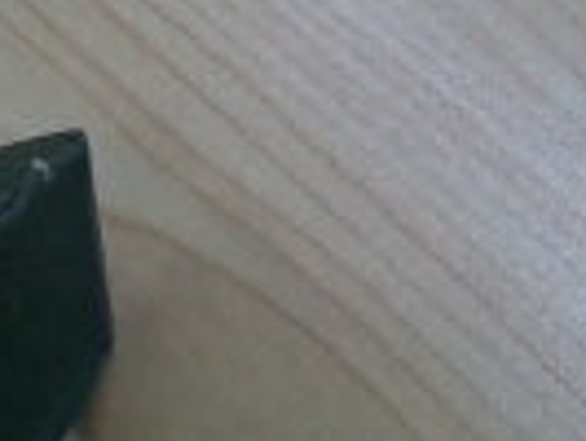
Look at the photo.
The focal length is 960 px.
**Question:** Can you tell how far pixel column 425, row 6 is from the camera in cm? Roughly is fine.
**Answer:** The depth is 11 centimetres.

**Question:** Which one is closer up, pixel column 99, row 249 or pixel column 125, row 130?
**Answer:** The nearer one is pixel column 99, row 249.

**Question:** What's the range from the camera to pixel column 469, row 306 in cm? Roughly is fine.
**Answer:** Somewhere near 10 centimetres.

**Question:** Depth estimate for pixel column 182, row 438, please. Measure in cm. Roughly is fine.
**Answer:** Its depth is about 10 centimetres.

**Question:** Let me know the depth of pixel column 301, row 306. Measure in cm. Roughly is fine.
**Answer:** 10 centimetres.

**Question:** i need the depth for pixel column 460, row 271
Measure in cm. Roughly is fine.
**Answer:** Depth: 10 centimetres.

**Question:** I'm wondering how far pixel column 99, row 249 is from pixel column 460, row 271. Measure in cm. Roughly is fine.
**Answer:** ~4 centimetres

